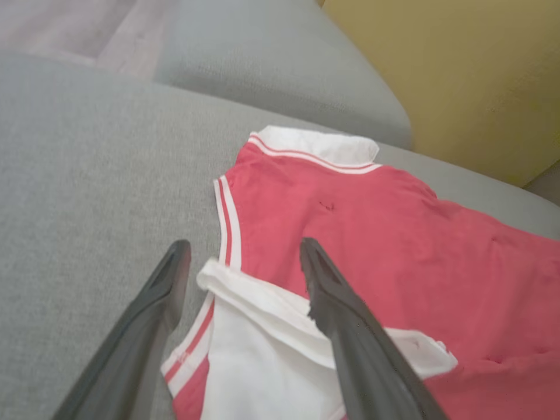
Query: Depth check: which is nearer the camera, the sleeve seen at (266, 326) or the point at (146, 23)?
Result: the sleeve seen at (266, 326)
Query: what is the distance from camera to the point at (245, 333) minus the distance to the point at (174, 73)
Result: -34.6 cm
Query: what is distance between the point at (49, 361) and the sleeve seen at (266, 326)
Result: 10.8 cm
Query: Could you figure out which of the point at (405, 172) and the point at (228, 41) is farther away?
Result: the point at (228, 41)
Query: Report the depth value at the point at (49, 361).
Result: 11.7 cm
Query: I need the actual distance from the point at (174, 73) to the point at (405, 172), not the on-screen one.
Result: 42.1 cm
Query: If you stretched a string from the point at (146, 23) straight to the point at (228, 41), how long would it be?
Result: 115.9 cm
